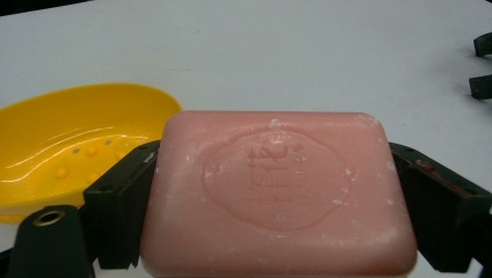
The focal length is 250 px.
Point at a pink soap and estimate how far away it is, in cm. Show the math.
Position in the image: (277, 200)
Endpoints: (151, 194), (402, 194)
Size in the image = 402 − 151 = 251 px
True size ≈ 7.1 cm
Depth = focal length × true size ÷ size in the image = 250 × 7.1 ÷ 251 = 7.1 cm
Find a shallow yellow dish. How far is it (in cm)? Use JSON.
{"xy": [74, 129], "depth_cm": 16.8}
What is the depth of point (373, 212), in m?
0.066
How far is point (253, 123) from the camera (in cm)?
7.8
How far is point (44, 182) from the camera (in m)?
0.155
